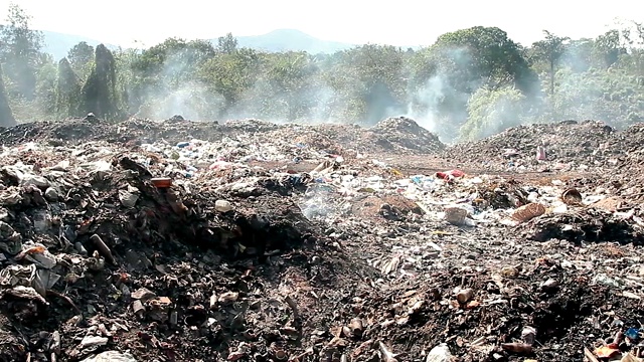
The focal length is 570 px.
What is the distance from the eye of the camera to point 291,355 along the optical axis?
13.6 ft

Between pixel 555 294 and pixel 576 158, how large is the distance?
10.3 m

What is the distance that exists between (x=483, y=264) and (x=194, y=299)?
2776 millimetres

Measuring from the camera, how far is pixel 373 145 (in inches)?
615

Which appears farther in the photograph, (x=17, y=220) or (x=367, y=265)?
(x=367, y=265)

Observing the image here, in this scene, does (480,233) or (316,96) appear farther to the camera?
(316,96)

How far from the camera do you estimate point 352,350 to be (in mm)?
3990

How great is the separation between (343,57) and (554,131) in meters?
16.6

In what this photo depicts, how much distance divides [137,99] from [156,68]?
2303 millimetres

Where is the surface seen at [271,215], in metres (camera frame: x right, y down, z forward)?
(-0.51, 0.35, 5.62)

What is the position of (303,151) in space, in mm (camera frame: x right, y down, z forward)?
(-410, -654, 12461)

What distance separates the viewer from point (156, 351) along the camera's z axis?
3707 millimetres

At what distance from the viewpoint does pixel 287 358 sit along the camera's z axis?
163 inches

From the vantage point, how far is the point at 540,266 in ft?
13.5

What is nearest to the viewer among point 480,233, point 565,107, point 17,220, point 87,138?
point 17,220

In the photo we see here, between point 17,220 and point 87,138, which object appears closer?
point 17,220

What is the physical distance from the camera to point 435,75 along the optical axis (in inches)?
995

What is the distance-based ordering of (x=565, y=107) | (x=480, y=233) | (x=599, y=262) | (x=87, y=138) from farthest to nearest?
(x=565, y=107)
(x=87, y=138)
(x=480, y=233)
(x=599, y=262)

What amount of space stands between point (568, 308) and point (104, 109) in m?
19.3

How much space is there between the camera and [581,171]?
1163 centimetres

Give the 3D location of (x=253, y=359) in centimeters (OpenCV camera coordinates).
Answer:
(-50, 129, 408)

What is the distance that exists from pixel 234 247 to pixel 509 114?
17321 millimetres

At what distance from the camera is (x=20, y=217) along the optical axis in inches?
159
